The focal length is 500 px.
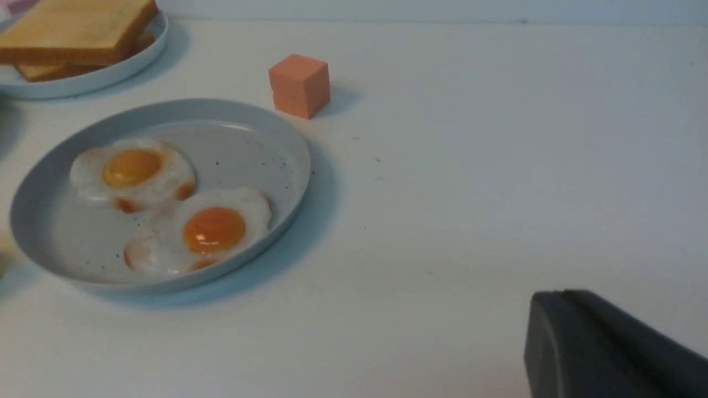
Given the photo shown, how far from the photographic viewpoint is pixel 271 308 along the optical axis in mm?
277

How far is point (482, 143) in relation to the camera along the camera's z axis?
1.258ft

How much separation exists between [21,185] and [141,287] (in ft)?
0.422

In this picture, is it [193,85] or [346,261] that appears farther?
[193,85]

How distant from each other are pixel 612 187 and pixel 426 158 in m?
0.128

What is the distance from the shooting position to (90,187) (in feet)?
1.111

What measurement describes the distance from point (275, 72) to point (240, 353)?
23.0 cm

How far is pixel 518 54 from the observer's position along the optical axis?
0.485 metres

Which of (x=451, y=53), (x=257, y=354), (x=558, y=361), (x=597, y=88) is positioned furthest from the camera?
(x=451, y=53)

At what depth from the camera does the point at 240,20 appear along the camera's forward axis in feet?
1.805

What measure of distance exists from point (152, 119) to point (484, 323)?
29.0 cm

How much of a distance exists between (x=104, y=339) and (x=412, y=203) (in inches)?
7.77

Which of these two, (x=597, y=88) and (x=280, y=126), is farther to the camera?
(x=597, y=88)

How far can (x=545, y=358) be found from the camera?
0.088 metres

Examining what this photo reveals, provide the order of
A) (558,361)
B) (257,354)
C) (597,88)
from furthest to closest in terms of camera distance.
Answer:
1. (597,88)
2. (257,354)
3. (558,361)

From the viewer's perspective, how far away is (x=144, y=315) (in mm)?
275

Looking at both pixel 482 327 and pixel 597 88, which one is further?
pixel 597 88

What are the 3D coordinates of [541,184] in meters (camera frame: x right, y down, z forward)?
(0.122, -0.016, 0.348)

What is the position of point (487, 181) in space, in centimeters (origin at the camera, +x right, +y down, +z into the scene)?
(8.6, -1.9, 35.2)

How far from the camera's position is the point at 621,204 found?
0.332m

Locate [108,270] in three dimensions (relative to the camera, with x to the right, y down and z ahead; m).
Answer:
(-0.149, 0.036, 0.294)

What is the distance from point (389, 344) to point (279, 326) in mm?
59

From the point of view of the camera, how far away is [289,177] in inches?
13.87
